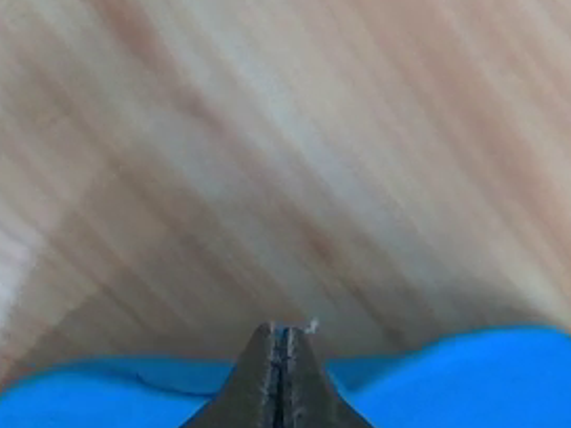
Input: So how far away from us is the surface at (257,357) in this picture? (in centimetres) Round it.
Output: 13
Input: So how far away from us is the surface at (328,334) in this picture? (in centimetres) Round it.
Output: 24
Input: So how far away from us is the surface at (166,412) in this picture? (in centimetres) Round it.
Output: 21
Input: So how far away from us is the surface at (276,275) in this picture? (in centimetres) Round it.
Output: 23
